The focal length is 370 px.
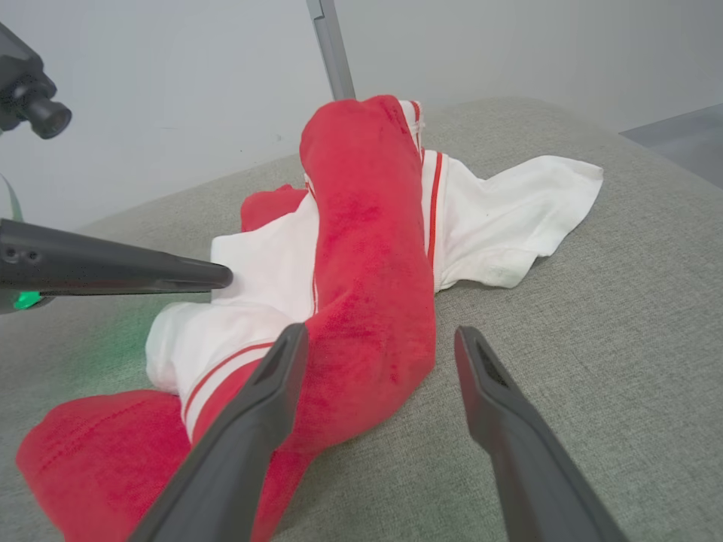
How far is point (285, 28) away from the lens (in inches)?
21.44

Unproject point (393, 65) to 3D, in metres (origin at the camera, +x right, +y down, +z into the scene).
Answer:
(0.054, -0.345, 0.643)

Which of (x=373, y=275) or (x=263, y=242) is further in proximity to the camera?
(x=263, y=242)

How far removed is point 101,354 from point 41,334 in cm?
6.9

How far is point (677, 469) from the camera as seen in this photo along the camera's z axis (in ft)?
0.417

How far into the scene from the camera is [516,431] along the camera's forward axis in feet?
0.223

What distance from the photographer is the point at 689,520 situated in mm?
115

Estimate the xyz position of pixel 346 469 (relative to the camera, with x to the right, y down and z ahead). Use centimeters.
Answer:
(-0.6, 8.6, 15.5)

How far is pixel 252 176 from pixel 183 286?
248mm

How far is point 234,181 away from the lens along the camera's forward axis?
0.395 meters

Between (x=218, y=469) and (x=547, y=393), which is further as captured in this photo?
(x=547, y=393)

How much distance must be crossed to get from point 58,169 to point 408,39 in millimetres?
578

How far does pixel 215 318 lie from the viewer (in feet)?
0.530

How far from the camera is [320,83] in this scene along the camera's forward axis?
1.950 feet

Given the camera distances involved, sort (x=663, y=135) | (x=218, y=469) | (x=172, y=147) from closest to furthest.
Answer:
(x=218, y=469) < (x=172, y=147) < (x=663, y=135)

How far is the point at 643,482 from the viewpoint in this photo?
0.126 meters

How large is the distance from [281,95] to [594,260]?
20.79 inches

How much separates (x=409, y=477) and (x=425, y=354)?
0.175 ft

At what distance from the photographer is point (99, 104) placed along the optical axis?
21.28 inches

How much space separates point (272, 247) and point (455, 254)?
0.104m

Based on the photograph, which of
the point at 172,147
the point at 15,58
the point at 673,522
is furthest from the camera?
the point at 172,147

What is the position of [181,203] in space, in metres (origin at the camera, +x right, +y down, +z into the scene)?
(-0.178, -0.067, 0.380)

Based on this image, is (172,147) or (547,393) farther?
(172,147)
